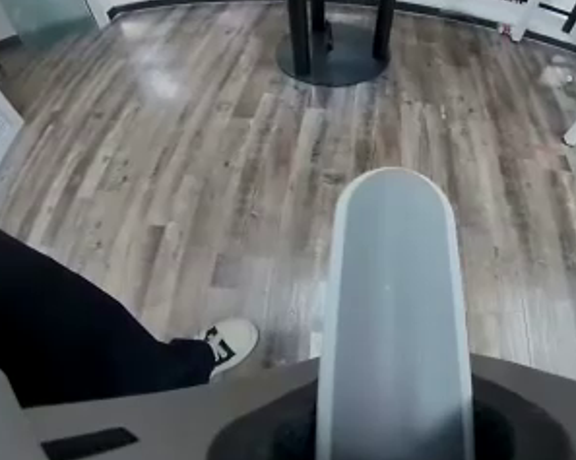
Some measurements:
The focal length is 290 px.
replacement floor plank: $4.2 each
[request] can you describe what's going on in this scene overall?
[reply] the camera looks down at a wood-look plank floor, with a long grey rounded piece of the gripper sticking up in the foreground. someone in dark pants and a light shoe is at the lower left, and a black stand with a round base sits at the top.
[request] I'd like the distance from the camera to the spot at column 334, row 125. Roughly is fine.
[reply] 110 cm
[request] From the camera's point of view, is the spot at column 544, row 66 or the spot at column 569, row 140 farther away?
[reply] The spot at column 544, row 66
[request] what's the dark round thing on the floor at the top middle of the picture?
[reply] a black round base with upright posts
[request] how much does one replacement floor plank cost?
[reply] $4.2
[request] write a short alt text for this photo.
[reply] a downward view of a wood-look floor with a grey gripper part in front and a person's leg off to the side.
